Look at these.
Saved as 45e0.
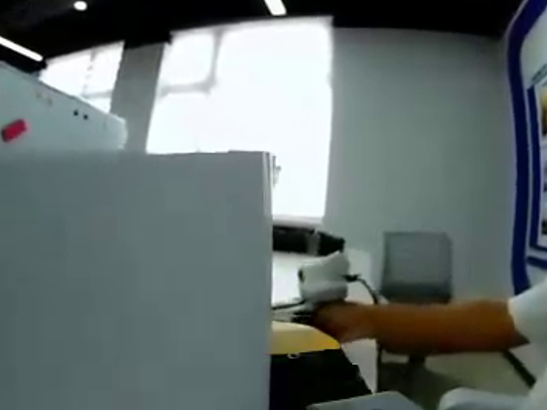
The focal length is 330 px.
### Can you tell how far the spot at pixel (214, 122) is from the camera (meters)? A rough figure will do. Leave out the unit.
2.9

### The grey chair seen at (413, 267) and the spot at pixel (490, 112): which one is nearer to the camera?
grey chair seen at (413, 267)

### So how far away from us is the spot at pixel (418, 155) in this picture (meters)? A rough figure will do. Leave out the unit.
2.4

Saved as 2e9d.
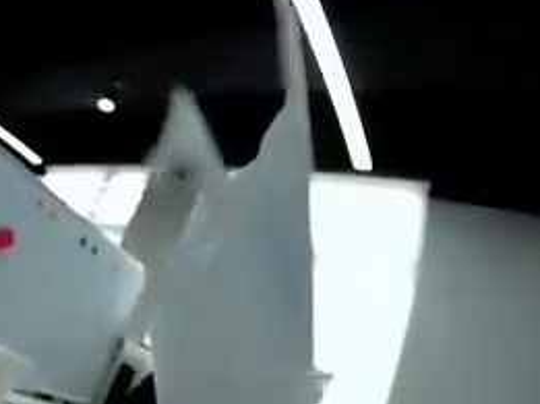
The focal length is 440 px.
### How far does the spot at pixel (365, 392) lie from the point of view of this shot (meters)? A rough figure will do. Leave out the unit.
2.4

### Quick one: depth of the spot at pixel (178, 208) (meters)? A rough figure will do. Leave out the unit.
3.7

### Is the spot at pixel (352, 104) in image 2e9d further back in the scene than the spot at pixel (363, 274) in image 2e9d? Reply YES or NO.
NO

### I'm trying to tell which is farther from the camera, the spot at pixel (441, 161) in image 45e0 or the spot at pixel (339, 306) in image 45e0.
spot at pixel (441, 161) in image 45e0

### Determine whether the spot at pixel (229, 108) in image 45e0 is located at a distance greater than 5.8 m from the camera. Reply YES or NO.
NO

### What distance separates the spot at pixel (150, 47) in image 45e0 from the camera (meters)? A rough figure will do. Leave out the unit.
3.1

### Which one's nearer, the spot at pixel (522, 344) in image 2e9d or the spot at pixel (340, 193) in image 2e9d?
spot at pixel (522, 344) in image 2e9d

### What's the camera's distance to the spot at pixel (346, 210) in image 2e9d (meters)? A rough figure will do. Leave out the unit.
3.1

